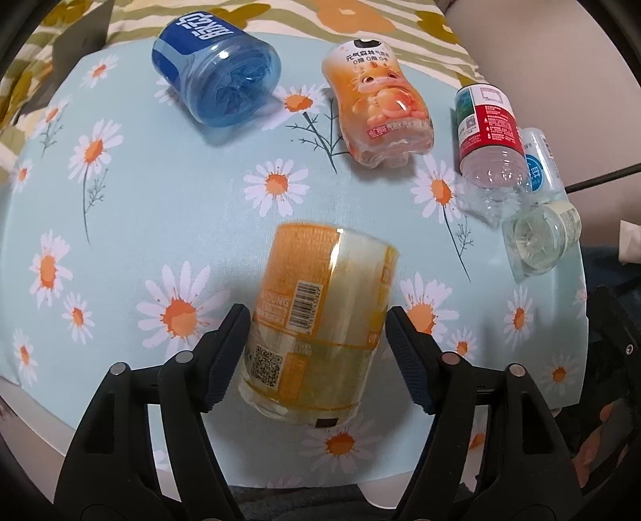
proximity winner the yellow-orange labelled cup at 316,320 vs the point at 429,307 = The yellow-orange labelled cup at 316,320
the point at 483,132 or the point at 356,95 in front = The point at 356,95
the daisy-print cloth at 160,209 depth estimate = 133 millimeters
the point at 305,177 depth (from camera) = 157 millimeters
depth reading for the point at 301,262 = 84 millimeters
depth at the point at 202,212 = 139 millimeters
